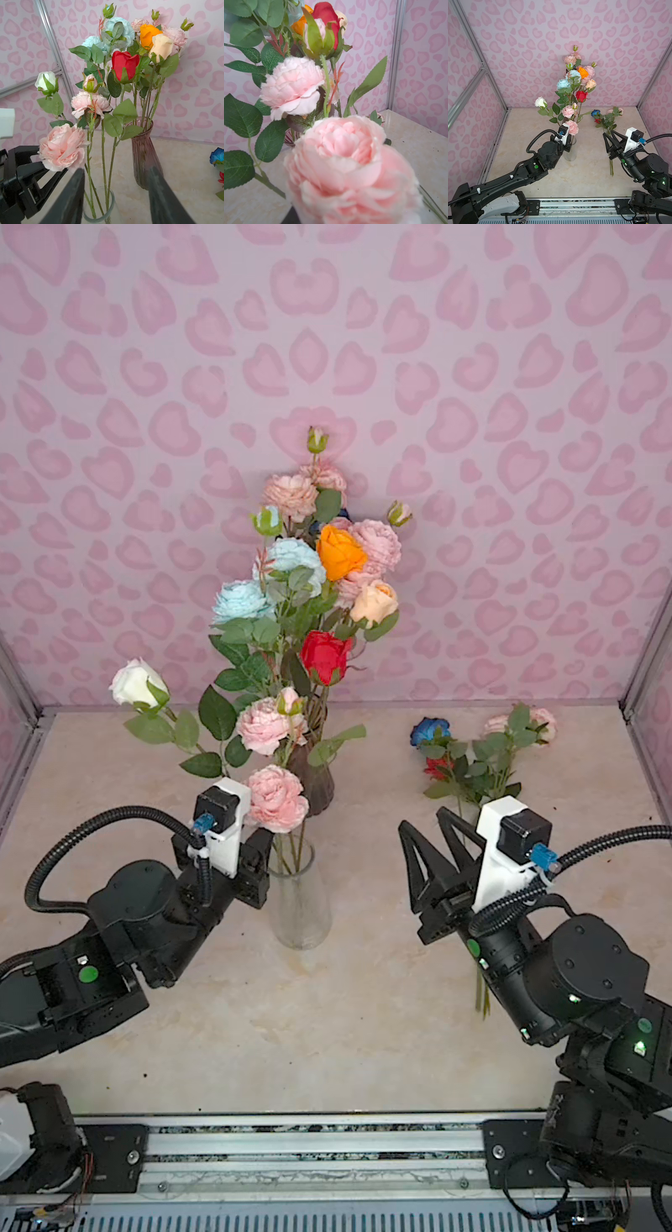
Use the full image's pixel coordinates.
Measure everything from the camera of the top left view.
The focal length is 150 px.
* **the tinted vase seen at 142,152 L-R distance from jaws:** Right: 9.1 centimetres
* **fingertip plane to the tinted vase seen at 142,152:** 27.8 centimetres
